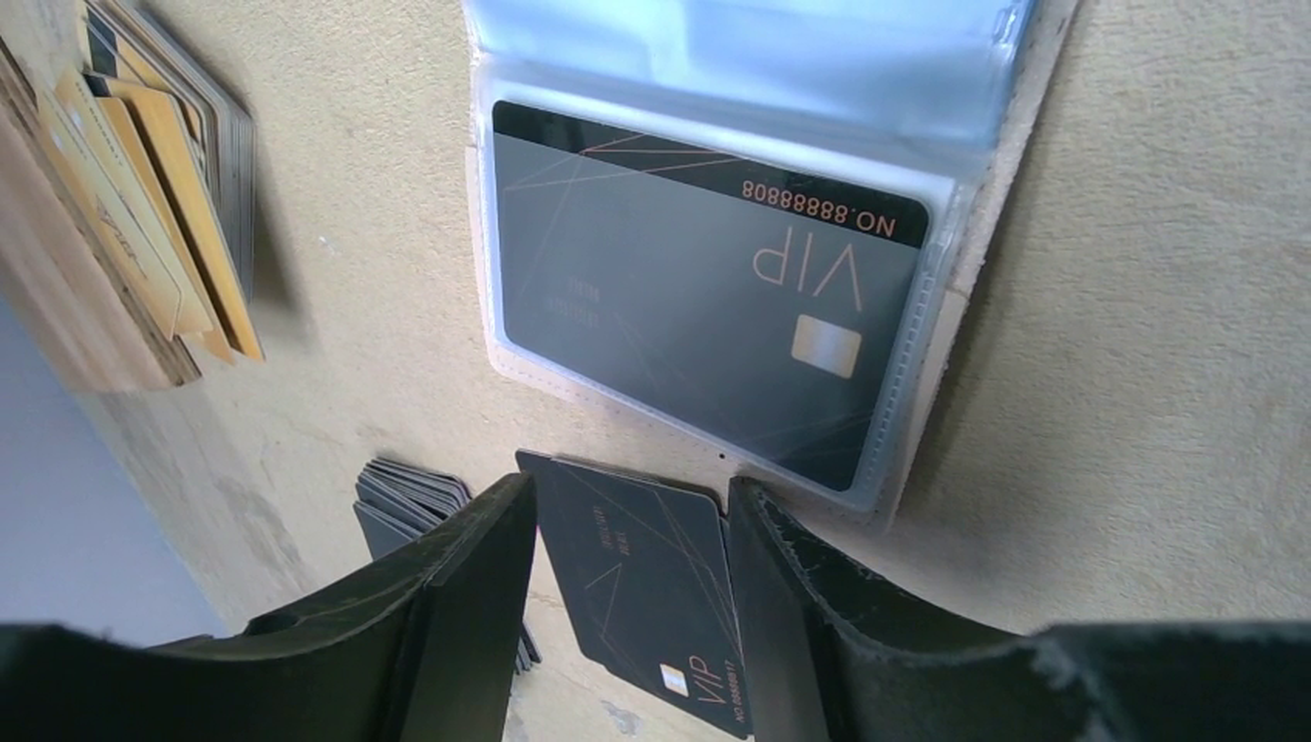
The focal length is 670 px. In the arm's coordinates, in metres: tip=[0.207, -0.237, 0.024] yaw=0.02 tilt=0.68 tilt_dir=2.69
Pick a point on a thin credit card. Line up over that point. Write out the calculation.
Thin credit card: pixel (707, 269)
Going straight down, the gripper lands at: (669, 451)
Gap right in the image: about 0.015 m
Gap up in the image: about 0.053 m
Image right, in the arm's axes = (cos(yaw), sin(yaw)) = (cos(0.02), sin(0.02)) = (1.000, 0.020)
Image up, in the arm's axes = (-sin(yaw), cos(yaw)) = (-0.020, 1.000)
Move = gap right * image right + gap up * image up = 0.015 * (1.000, 0.020) + 0.053 * (-0.020, 1.000) = (0.014, 0.053) m
Target = tip + move = (0.207, -0.237) + (0.014, 0.053) = (0.221, -0.184) m
Distance to move = sqrt(0.014^2 + 0.053^2) = 0.055 m
Lined up already (within 0.02 m)? 0.055 >= 0.02, so no
